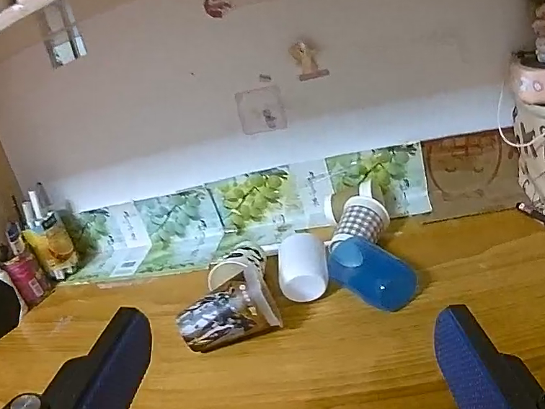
To fit around the cup located at (x=301, y=251), the fingers should spread 6.2 centimetres.
